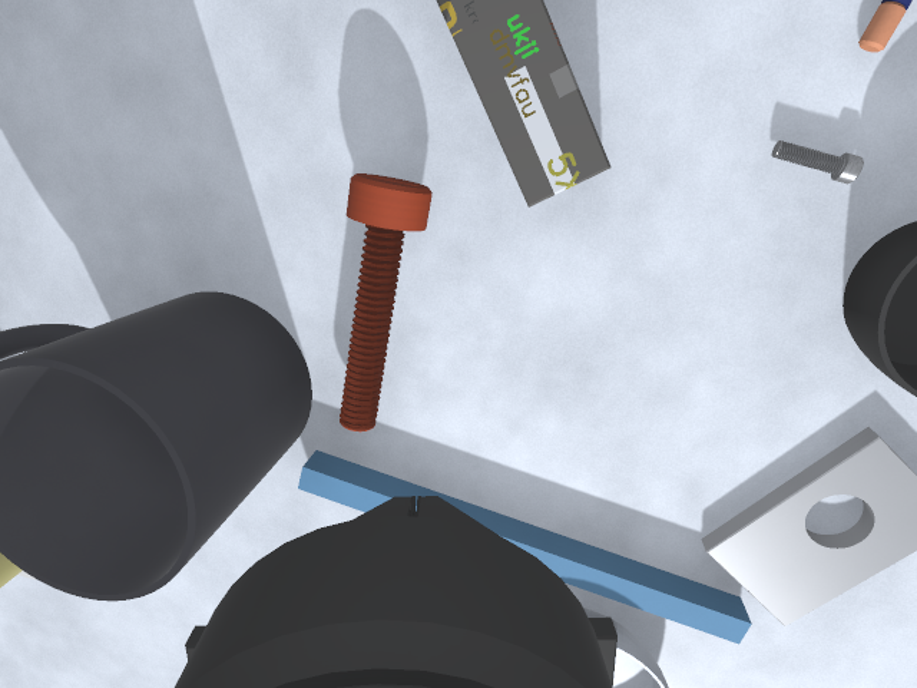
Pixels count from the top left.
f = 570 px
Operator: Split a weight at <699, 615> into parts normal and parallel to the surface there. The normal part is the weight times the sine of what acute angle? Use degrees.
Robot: 89
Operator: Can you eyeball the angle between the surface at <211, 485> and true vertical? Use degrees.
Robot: 0
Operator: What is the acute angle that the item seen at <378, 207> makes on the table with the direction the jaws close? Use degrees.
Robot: 79
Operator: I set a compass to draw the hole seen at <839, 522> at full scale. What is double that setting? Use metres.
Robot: 0.025
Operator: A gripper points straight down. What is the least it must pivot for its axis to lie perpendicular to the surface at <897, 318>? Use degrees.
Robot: 0
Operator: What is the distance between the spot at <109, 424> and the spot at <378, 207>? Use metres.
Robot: 0.159
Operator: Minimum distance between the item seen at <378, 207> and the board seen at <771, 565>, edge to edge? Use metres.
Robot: 0.152
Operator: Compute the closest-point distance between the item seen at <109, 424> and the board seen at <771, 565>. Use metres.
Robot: 0.185
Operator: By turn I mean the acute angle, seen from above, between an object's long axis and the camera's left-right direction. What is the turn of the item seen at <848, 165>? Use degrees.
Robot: 15
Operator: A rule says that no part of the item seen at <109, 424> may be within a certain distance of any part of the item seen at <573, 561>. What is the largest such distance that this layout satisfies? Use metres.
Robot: 0.010
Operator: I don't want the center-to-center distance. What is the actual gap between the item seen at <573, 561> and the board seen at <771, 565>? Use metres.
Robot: 0.007
